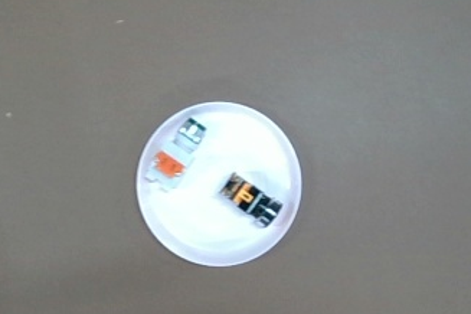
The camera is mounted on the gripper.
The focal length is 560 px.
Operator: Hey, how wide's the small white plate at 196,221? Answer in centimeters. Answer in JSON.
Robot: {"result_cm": 18.6}
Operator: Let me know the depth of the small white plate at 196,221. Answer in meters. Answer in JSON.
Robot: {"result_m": 0.651}
